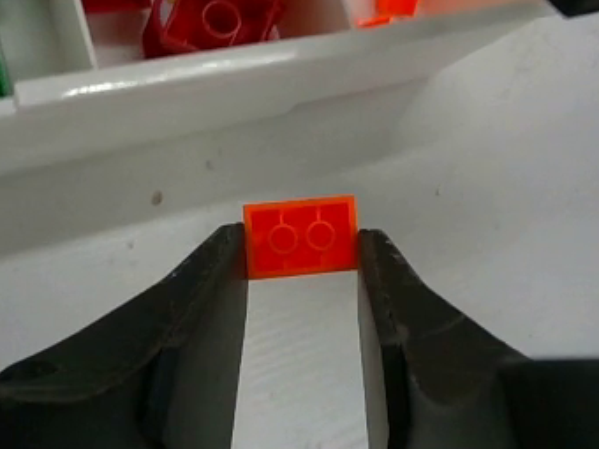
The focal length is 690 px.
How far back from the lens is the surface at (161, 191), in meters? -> 0.268 m.
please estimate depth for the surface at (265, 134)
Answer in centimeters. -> 28.5 cm.
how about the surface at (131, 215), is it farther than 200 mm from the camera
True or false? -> True.
